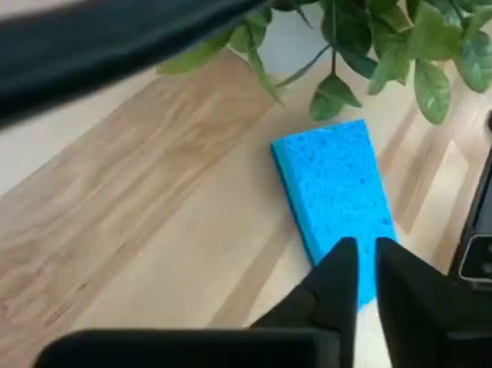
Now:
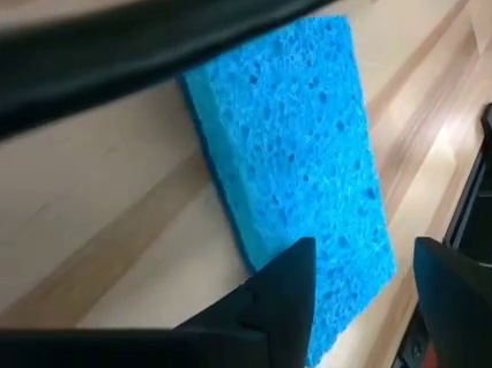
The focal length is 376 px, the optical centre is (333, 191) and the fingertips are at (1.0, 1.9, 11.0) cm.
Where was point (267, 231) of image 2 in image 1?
[320, 238]
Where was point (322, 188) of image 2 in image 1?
[352, 216]
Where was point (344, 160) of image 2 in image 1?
[366, 201]
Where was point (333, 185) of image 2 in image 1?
[359, 215]
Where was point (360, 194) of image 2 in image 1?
[378, 221]
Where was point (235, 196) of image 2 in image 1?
[303, 221]
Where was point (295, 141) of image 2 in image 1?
[334, 189]
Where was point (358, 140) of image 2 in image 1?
[375, 189]
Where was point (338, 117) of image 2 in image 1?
[361, 176]
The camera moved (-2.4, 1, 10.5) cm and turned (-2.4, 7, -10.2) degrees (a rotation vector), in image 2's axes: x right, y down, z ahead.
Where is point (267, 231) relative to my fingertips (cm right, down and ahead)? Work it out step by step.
In image 1: (320, 238)
Lens distortion: too large to triangulate
Estimated depth ≈ 10.3 cm
Right of the camera = (x − centre x) × depth / focal length = (267 − 333) × 10.3 / 376 = -1.8 cm
Down from the camera = (y − centre y) × depth / focal length = (231 − 191) × 10.3 / 376 = 1.1 cm
Offset = (right, down, depth) − fingertips = (-1.8, 1.1, 10.3) − (1.0, 1.9, 11.0) = (-2.8, -0.8, -0.7) cm
Between the fingers? maybe
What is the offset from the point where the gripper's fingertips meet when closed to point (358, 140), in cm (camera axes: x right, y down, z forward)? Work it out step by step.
In image 1: (375, 189)
Lens distortion: small
With the camera's turn undone = (375, 189) rotated by (2.4, -7, 10.2) degrees = (330, 177)
Parallax in y = 177 − 140 = 37 px
Pixels from centre = 177 − 191 = -14 px
Depth = (focal length × move down − pixels from centre × move ahead) / parallax = (376 × 1 − (-14) × 10.5) / 37 = (376 − (-147)) / 37 = 523 / 37 = 14.1 cm
Right of the camera = (x − centre x) × depth / focal length = (358 − 333) × 14.1 / 376 = 0.9 cm
Down from the camera = (y − centre y) × depth / focal length = (140 − 191) × 14.1 / 376 = -1.9 cm
Offset = (right, down, depth) − fingertips = (0.9, -1.9, 14.1) − (1.0, 1.9, 11.0) = (-0.1, -3.8, 3.1) cm
Between the fingers? no
